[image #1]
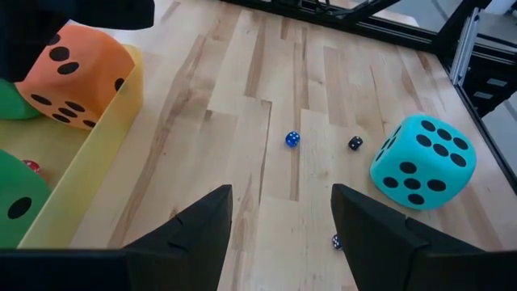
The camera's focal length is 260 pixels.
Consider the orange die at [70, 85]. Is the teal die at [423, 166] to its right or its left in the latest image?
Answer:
right
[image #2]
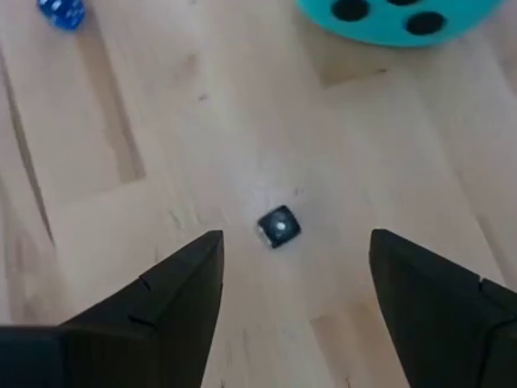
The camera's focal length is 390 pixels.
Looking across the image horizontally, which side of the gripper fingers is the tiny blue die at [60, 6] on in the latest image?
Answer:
left
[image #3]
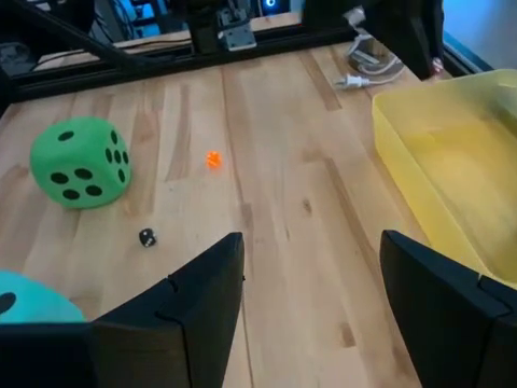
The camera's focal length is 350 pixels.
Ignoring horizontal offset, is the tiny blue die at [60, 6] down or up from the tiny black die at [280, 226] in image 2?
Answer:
up
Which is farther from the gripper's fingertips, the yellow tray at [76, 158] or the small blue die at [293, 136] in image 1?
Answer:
the small blue die
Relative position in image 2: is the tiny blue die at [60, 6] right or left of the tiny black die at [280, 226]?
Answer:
left
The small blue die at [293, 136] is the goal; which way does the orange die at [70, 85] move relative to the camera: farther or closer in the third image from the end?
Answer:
farther
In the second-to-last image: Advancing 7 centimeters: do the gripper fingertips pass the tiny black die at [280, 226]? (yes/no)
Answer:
yes
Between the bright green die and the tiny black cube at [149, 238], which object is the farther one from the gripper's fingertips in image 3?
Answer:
the bright green die
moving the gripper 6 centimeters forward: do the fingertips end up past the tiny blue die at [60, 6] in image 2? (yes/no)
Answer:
no
